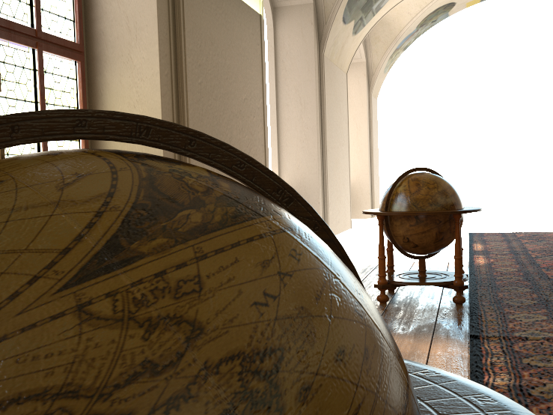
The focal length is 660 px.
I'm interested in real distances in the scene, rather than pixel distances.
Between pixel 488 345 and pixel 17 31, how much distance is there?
501 centimetres

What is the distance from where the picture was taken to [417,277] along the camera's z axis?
7.28 meters

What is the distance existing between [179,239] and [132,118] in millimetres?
321

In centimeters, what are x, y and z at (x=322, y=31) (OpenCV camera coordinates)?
(102, -396, 1498)

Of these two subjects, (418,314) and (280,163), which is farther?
(280,163)

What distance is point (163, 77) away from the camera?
7.28 meters

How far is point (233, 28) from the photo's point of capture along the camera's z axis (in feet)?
30.4

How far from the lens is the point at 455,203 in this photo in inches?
276

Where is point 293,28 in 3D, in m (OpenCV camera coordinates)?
(0.38, -3.98, 14.81)

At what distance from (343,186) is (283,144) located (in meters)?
2.91

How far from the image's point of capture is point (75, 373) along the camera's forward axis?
0.54 m

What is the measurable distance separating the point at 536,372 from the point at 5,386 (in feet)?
14.4

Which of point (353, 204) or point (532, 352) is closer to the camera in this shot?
point (532, 352)

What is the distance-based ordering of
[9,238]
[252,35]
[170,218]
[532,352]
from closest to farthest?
[9,238], [170,218], [532,352], [252,35]

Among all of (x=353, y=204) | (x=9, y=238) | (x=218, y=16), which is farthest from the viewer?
(x=353, y=204)

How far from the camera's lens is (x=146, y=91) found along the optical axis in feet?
23.8

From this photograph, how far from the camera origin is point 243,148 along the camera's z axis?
377 inches

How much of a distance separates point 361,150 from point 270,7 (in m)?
8.66

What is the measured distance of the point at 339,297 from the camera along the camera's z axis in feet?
2.47

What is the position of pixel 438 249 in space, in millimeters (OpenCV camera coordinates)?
(1738, 455, 7169)

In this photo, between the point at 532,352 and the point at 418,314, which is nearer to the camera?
the point at 532,352

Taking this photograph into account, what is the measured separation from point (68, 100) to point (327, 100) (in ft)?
30.0

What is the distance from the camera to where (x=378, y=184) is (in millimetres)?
23928
